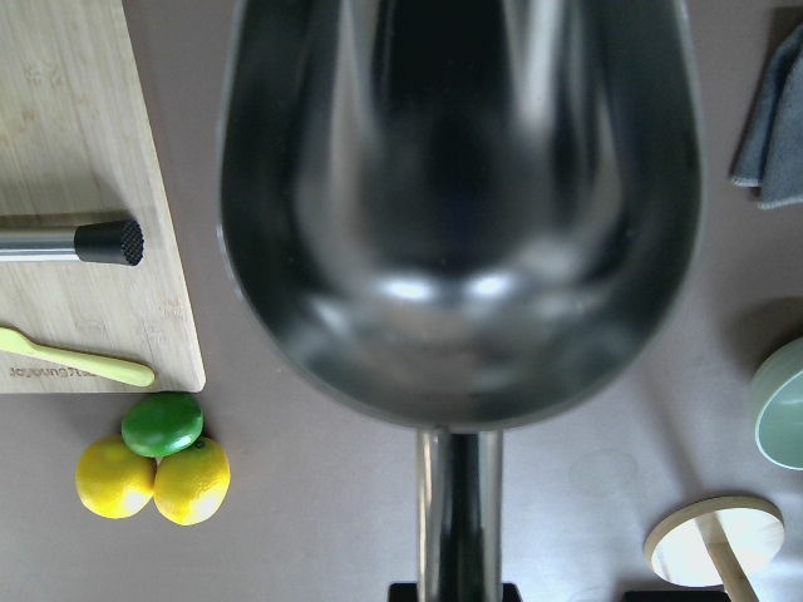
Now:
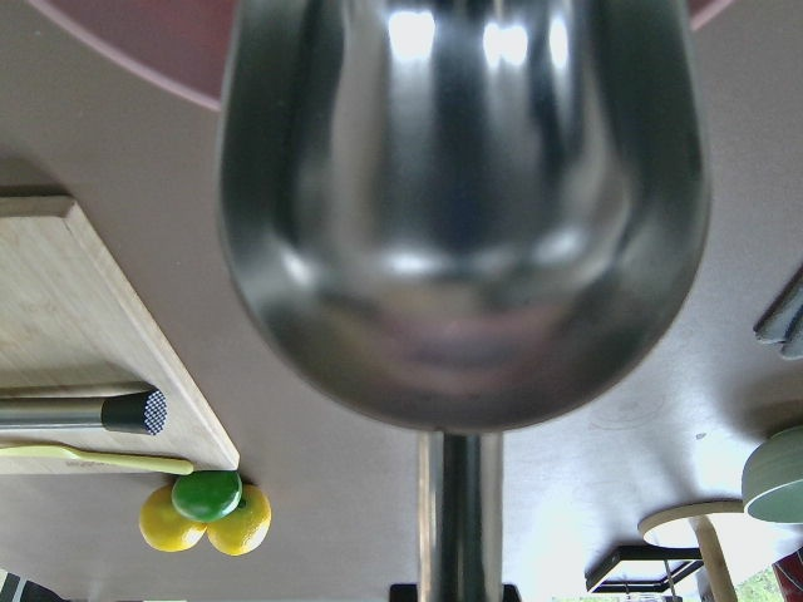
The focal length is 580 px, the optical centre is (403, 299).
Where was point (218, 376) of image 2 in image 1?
[202, 230]
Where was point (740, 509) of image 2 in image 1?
[753, 505]
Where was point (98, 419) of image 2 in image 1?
[70, 244]
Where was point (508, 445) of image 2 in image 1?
hidden
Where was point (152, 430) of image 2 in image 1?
[128, 259]
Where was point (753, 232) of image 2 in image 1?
[712, 25]
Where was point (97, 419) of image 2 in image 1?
[68, 244]
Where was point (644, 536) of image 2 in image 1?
[652, 560]
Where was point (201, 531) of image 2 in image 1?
[148, 494]
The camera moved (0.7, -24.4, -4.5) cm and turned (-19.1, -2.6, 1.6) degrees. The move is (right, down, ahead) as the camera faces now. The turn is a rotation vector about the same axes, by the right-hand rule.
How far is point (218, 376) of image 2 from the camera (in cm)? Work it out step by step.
Same point in image 1: (202, 230)
Lens distortion: small
Without the rotation = (202, 230) rotated by (19.1, 2.6, -1.6) degrees = (208, 27)
Disparity in y = 27 - 376 = -349 px
Pixels from centre = 27 - 299 = -272 px
Depth = (focal length * move down - pixels from centre * move ahead) / disparity = (580 * (-24.4) - (-272) * (-4.5)) / (-349) = (-14152 - 1224) / (-349) = -15376 / (-349) = 44.1 cm
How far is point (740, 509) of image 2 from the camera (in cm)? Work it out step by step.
Same point in image 1: (753, 505)
Lens distortion: small
Without the rotation = (753, 505) rotated by (19.1, 2.6, -1.6) degrees = (772, 297)
Disparity in y = 297 - 509 = -212 px
Pixels from centre = 297 - 299 = -2 px
Depth = (focal length * move down - pixels from centre * move ahead) / disparity = (580 * (-24.4) - (-2) * (-4.5)) / (-212) = (-14152 - 9) / (-212) = -14161 / (-212) = 66.8 cm
